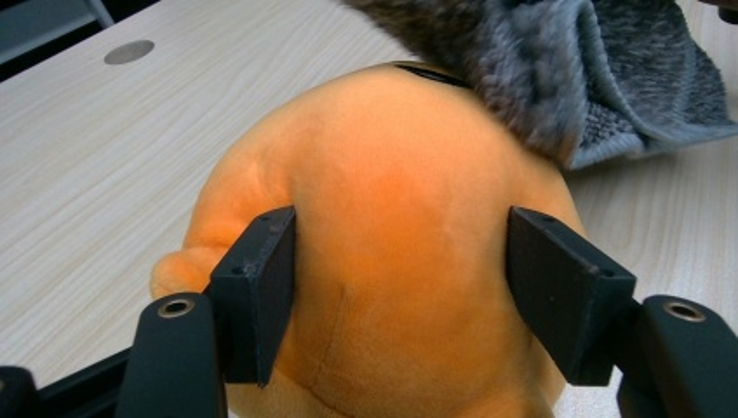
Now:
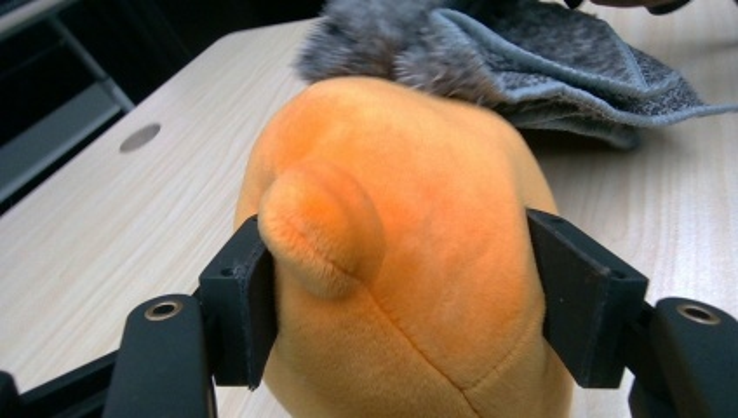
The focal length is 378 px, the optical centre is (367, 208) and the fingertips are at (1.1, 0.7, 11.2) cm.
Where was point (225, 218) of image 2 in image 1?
[220, 155]
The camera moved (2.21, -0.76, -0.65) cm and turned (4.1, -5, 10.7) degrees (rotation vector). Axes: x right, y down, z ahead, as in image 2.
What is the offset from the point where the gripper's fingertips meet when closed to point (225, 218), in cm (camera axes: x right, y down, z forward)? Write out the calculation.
Match in image 1: (220, 155)
Lens distortion: small
With the camera's turn undone = (220, 155) rotated by (-4.1, 5, -10.7) degrees = (253, 208)
Shift in x = 253 - 225 = 28 px
Pixels from centre = 253 - 367 = -114 px
Depth = (focal length * move right - pixels from centre * move ahead) / shift = (378 * 2.21 - (-114) * (-0.65)) / 28 = (835.38 - 74.1) / 28 = 761.28 / 28 = 27.2 cm
Right of the camera = (x - centre x) * depth / focal length = (225 - 367) * 27.2 / 378 = -10.2 cm
Down from the camera = (y - centre y) * depth / focal length = (218 - 208) * 27.2 / 378 = 0.7 cm
From the fingertips = (right, down, depth) - fingertips = (-10.2, 0.7, 27.2) - (1.1, 0.7, 11.2) = (-11.3, 0.0, 16.0) cm
Between the fingers? no
